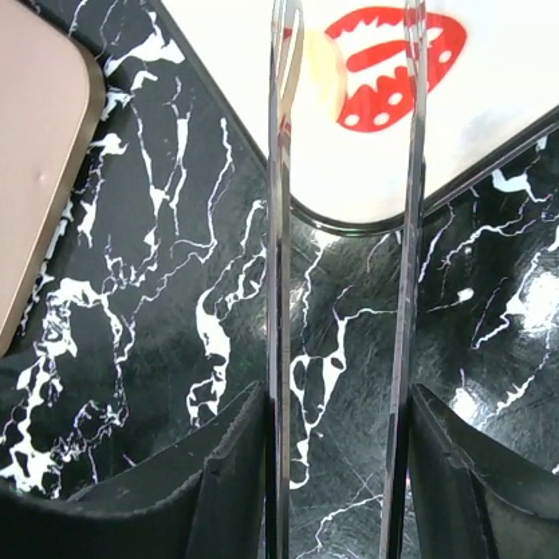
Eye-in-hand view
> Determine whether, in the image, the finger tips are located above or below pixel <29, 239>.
In the image, the finger tips are below pixel <29, 239>.
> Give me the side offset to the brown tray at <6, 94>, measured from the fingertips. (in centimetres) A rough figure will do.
Probably 16 cm left.
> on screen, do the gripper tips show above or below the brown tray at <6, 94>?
The gripper tips appear below the brown tray at <6, 94> in the picture.
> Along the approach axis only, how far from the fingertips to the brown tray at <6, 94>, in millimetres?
Estimated 166 mm.
